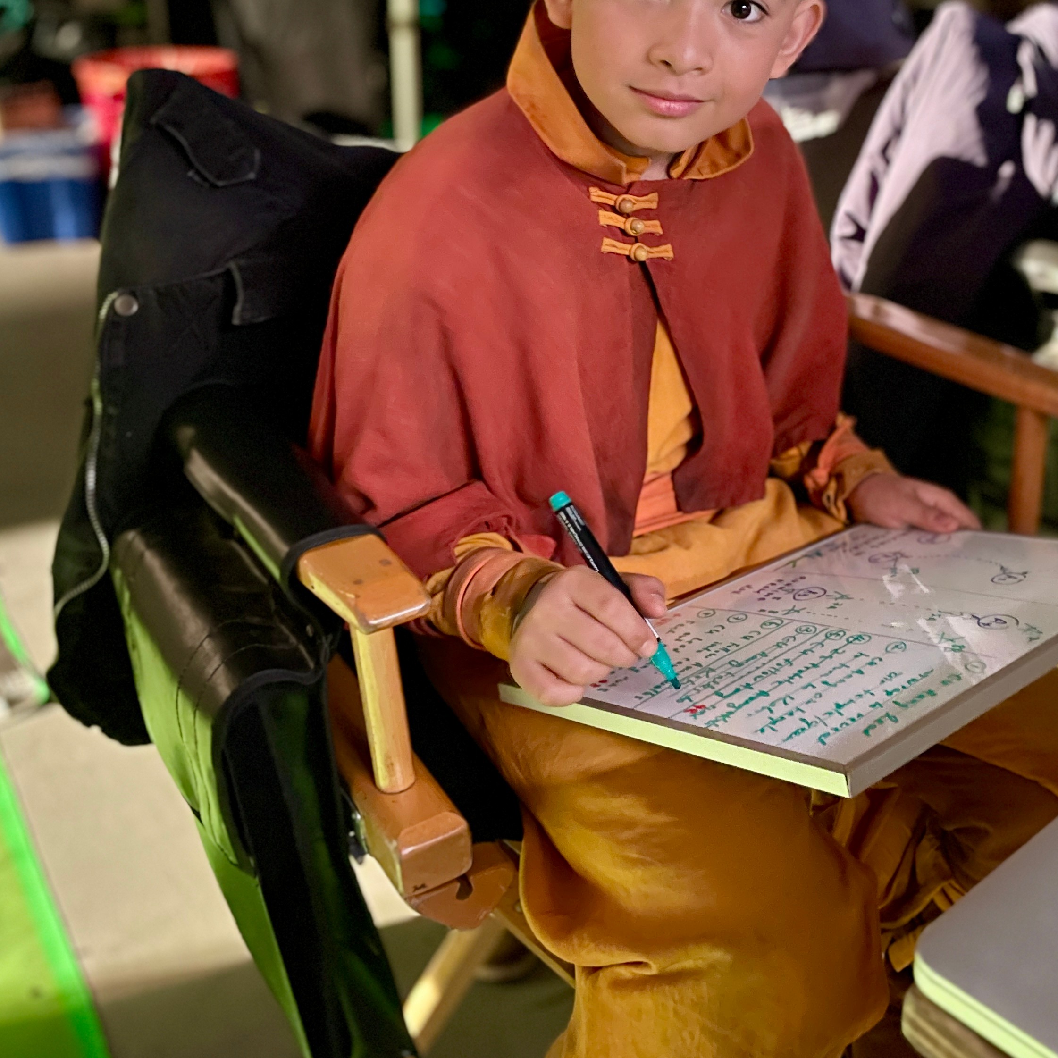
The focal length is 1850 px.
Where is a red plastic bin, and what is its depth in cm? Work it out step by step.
Position in the image: (126, 61)
Opposite edges: (80, 93), (235, 57)
Span in the image = √((235 − 80)² + (93 − 57)²) = 159 px
Physical span ≈ 35.3 cm
Depth = focal length × physical span ÷ span in the image = 1850 × 35.3 ÷ 159 = 410.7 cm
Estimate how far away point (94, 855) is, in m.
1.97
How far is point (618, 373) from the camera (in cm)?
141.8
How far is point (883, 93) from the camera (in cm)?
210.2
